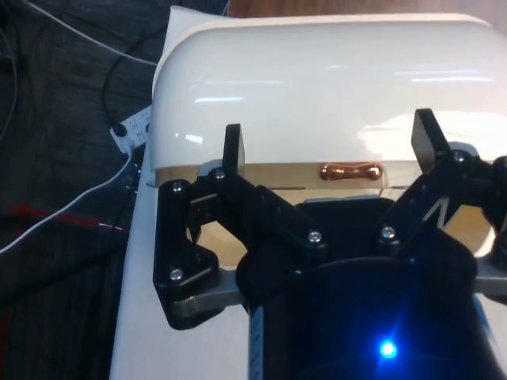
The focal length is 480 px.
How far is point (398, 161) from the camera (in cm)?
33.7
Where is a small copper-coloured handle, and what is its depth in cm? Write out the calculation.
Pixel: (335, 170)
Edge pixels: (320, 172), (382, 171)
Span in the image = √((382 − 320)² + (172 − 171)²) = 62 px
True span ≈ 4.2 cm
Distance = focal length × true span / span in the image = 480 × 4.2 / 62 = 32.5 cm
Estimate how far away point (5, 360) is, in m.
1.551
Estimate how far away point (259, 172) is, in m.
0.344
